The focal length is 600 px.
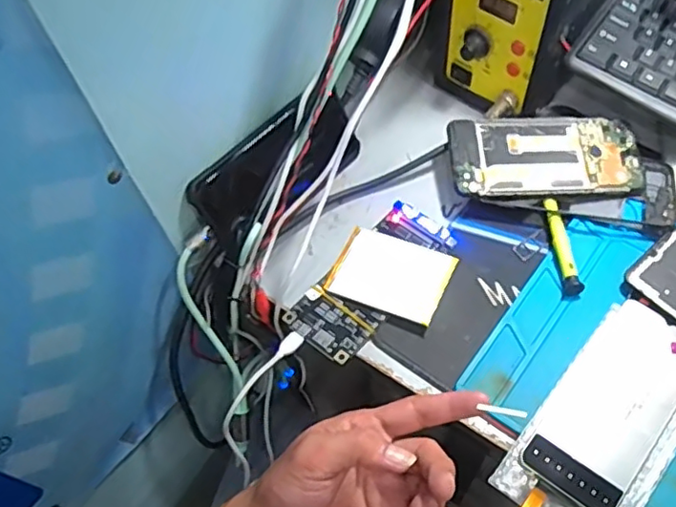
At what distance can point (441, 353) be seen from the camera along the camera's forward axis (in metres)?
0.436

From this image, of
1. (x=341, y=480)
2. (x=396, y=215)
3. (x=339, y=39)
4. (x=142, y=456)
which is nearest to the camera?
(x=341, y=480)

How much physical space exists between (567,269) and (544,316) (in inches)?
1.61

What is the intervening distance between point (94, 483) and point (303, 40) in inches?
15.68

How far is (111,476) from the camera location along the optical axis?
0.534 m

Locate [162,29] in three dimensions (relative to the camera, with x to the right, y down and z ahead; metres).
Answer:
(-0.101, -0.129, 0.406)

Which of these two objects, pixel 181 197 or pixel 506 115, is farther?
pixel 506 115

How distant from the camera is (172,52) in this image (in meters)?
0.419

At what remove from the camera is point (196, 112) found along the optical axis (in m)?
0.448

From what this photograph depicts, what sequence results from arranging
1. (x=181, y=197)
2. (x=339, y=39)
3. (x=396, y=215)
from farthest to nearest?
(x=396, y=215) > (x=181, y=197) > (x=339, y=39)

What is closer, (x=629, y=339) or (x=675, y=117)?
(x=629, y=339)

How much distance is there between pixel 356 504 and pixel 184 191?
25.1 cm

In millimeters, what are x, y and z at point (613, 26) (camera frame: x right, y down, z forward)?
(235, -188, 522)

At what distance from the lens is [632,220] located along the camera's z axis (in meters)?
0.478

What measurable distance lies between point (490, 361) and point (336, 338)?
0.115 m

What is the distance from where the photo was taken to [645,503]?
0.359m

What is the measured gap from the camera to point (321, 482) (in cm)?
32.9

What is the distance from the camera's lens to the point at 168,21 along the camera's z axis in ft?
1.334

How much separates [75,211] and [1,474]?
197 millimetres

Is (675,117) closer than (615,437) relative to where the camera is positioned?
No

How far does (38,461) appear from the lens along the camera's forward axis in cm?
45.3

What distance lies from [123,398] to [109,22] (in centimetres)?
28.0

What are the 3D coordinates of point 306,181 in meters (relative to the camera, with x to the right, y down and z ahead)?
(-0.019, -0.047, 0.451)
